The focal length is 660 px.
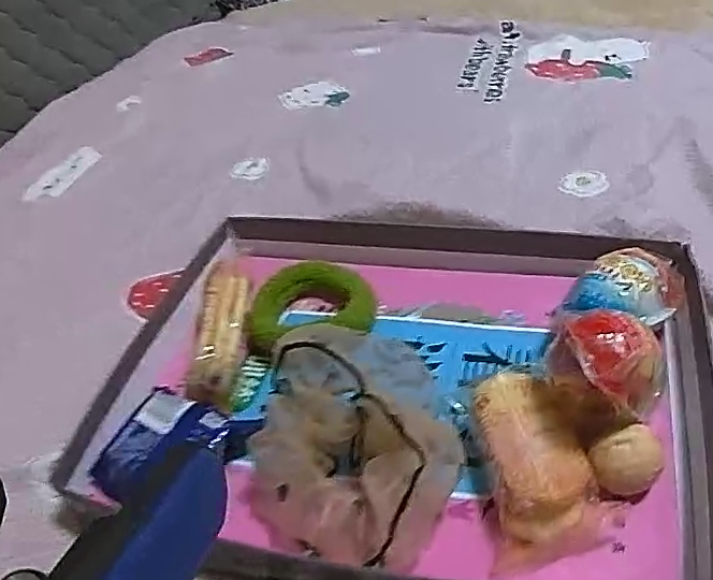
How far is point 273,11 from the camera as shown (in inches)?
41.87

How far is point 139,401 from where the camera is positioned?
0.35 meters

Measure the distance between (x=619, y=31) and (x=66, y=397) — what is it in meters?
0.73

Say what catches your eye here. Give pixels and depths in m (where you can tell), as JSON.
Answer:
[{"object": "blue snack packet", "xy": [153, 444]}, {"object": "black hair tie", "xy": [348, 458]}, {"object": "shallow dark box", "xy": [708, 394], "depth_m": 0.274}, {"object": "green ring", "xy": [316, 304]}]

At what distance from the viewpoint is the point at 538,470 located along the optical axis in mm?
256

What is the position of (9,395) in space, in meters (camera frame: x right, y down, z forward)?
(-0.221, 0.067, 0.370)

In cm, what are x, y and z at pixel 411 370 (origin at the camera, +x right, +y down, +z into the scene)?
(2.3, 3.4, 28.3)

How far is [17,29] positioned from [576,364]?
2.789 feet

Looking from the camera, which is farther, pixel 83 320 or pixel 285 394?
pixel 83 320

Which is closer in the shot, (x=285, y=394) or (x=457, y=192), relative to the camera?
(x=285, y=394)

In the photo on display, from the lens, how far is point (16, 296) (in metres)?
0.45

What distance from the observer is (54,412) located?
35.8 cm

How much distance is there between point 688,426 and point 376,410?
148 mm

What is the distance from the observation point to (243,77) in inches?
28.45

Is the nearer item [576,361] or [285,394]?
[576,361]

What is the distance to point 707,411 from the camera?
0.27 meters

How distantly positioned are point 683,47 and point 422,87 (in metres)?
0.33

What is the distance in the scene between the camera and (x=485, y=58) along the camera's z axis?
694 mm
